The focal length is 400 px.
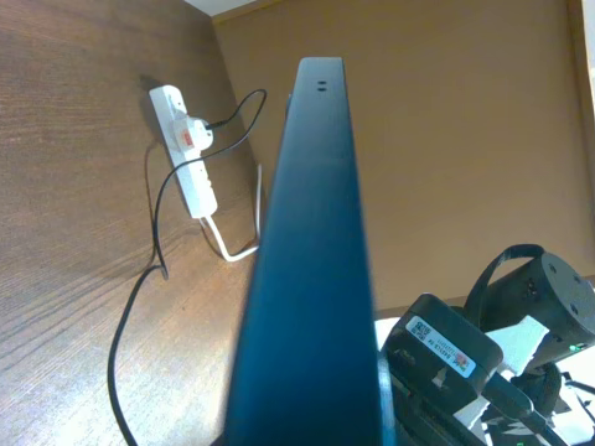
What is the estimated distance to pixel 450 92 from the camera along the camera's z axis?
0.897 m

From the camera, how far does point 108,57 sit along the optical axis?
1.770ft

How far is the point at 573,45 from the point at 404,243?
57.6 centimetres

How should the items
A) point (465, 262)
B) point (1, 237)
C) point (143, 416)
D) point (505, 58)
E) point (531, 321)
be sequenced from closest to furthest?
point (531, 321) → point (1, 237) → point (143, 416) → point (505, 58) → point (465, 262)

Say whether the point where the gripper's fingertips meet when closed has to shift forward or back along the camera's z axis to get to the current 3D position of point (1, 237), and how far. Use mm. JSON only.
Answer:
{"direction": "forward", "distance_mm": 249}

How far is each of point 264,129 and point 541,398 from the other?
865 millimetres

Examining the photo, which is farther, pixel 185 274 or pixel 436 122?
pixel 436 122

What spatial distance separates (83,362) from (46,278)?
86 mm

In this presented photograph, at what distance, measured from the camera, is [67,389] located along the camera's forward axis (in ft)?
1.202

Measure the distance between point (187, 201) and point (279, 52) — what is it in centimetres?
50.3

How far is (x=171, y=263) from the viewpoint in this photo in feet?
1.875

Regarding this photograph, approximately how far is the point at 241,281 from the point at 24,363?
45.8 cm

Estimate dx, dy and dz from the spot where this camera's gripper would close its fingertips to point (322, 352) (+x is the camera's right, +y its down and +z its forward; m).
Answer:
(-0.003, -0.016, -0.040)

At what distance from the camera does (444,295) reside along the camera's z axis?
993mm

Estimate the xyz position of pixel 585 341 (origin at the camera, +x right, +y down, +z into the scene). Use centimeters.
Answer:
(16.0, 6.6, 20.9)

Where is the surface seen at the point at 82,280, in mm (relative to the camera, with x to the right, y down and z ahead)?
(-211, 57, 412)

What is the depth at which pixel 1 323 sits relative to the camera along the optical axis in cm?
32.7

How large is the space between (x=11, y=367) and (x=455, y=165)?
881mm

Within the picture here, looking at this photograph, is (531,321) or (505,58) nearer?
(531,321)

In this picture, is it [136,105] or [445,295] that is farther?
[445,295]

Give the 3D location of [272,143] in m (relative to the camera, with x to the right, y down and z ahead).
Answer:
(-0.062, -0.200, 1.015)

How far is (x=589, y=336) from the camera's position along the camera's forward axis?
20.8cm

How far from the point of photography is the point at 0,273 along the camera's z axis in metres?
0.335

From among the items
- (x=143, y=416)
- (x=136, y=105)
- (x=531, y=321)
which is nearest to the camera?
(x=531, y=321)

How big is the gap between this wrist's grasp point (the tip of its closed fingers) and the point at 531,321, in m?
0.180

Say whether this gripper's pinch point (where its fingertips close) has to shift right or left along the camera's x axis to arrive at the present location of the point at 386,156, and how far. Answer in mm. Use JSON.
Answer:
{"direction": "right", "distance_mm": 208}

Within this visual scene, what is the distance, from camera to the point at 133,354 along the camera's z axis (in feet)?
1.494
